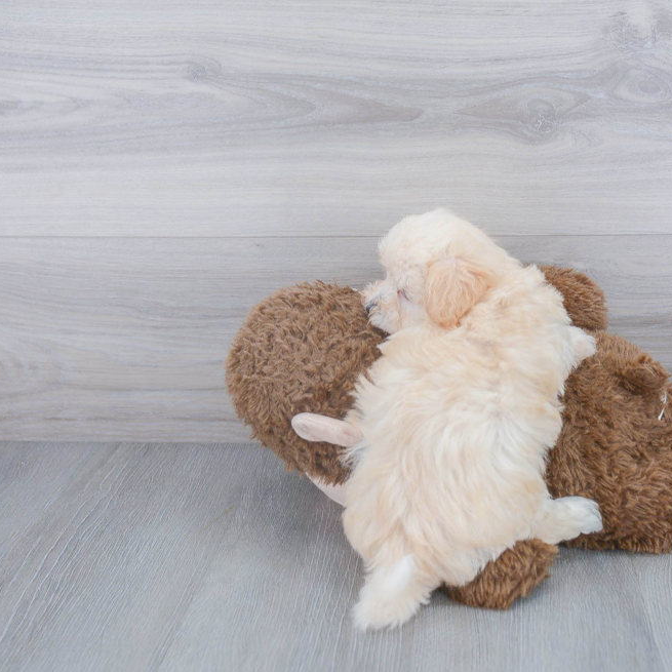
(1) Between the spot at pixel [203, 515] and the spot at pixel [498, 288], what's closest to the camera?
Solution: The spot at pixel [498, 288].
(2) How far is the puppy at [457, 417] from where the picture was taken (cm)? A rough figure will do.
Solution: About 58 cm.
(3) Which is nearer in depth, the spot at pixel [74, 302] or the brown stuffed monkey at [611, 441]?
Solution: The brown stuffed monkey at [611, 441].
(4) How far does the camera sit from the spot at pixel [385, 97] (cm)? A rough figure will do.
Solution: About 71 cm.
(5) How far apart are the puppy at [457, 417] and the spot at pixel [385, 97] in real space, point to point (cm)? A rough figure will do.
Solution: About 28 cm.
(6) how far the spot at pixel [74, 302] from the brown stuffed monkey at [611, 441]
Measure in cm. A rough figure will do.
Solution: About 48 cm.
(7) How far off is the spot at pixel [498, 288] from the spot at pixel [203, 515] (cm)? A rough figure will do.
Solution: About 31 cm.
